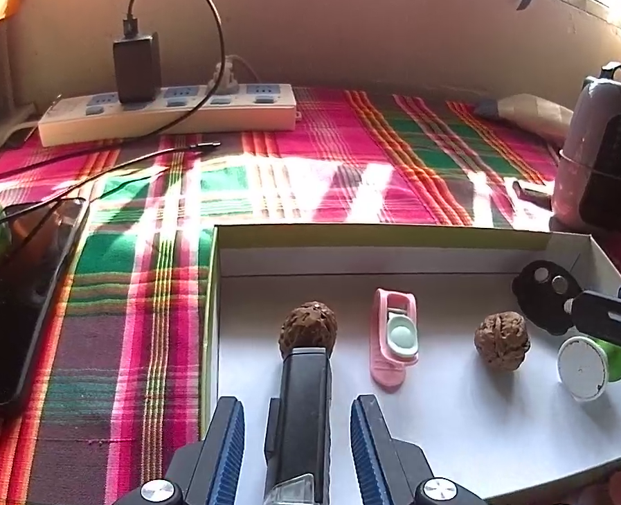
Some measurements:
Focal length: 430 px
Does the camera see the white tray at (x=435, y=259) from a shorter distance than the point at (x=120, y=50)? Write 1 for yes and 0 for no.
1

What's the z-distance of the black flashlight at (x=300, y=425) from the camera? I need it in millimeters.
I'd say 139 mm.

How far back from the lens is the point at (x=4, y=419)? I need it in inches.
Estimated at 5.8 in.

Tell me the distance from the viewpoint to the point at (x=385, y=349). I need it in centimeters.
Estimated at 17.8 cm.

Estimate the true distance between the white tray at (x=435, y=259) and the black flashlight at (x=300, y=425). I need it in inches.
About 5.4 in, straight-line.

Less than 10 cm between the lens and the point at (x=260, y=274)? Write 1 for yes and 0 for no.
0

